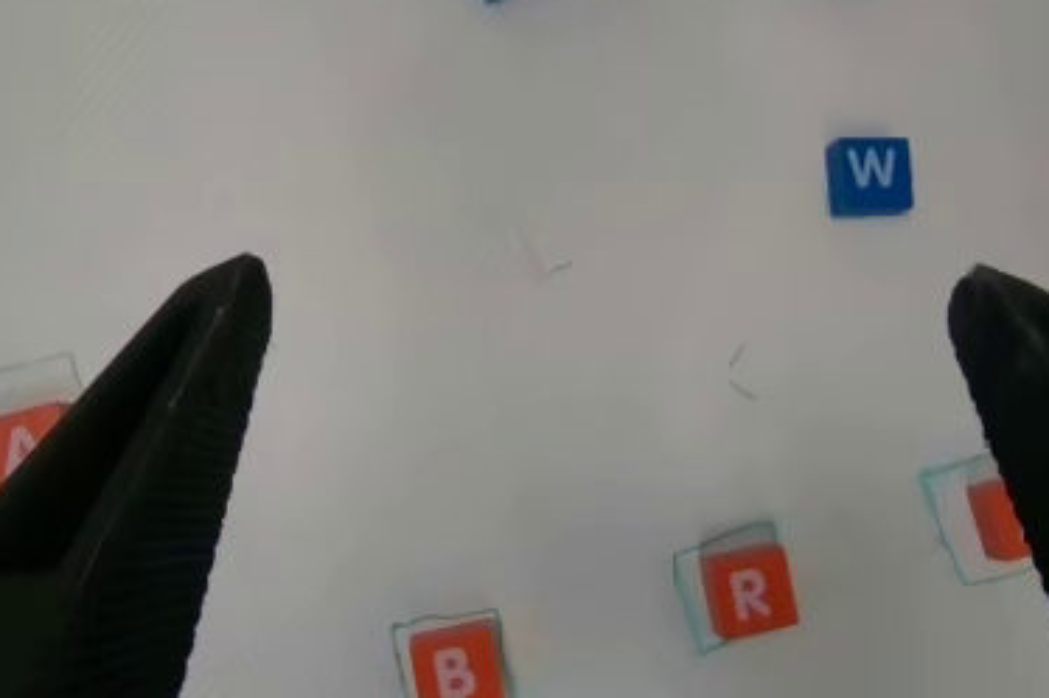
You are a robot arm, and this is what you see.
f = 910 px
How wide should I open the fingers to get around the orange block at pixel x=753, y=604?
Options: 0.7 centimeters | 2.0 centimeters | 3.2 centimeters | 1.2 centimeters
3.2 centimeters
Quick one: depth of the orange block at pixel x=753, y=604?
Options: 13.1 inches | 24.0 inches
13.1 inches
